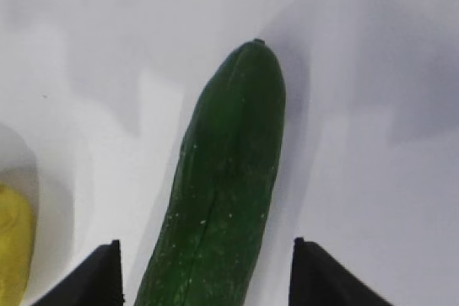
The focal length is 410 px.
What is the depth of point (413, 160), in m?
0.18
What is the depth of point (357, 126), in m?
0.18
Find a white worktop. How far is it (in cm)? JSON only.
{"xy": [391, 124], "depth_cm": 17.9}
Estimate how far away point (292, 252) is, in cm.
18.6
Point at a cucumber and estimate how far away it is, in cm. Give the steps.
Location: (214, 249)
Edges: (165, 215), (261, 243)
Span in pixels = √((261 − 165)² + (243 − 215)²) = 100 px
True span ≈ 3.8 cm
Distance = focal length × true span ÷ span in pixels = 410 × 3.8 ÷ 100 = 15.6 cm
